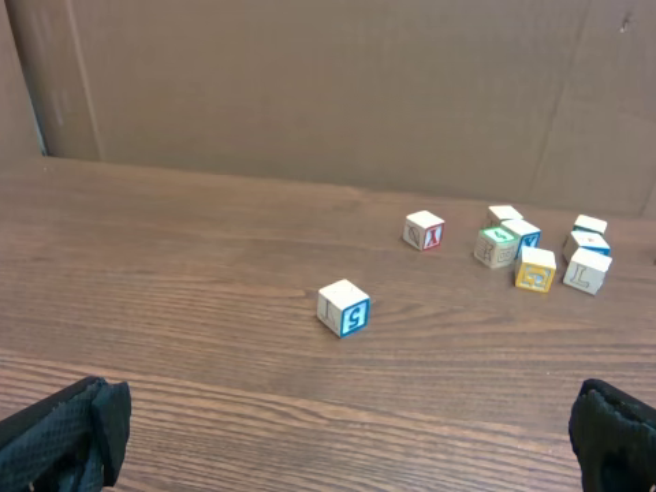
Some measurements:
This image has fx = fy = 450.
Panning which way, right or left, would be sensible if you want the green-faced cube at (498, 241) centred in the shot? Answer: right
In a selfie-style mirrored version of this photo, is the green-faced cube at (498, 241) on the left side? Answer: yes
